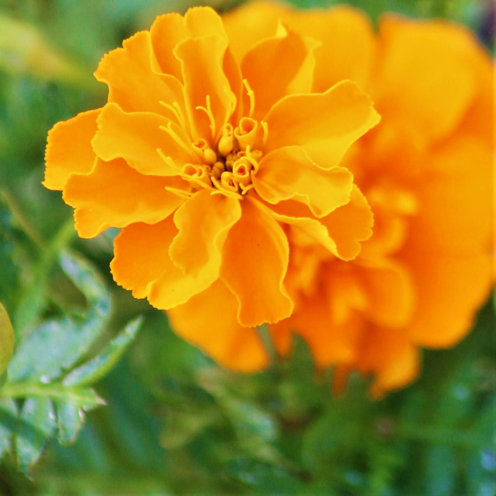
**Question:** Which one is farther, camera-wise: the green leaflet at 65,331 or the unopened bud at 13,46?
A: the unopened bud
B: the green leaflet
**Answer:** A

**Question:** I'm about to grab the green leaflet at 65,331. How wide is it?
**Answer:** 0.6 cm

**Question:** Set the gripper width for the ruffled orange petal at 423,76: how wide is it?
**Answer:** 1.7 cm

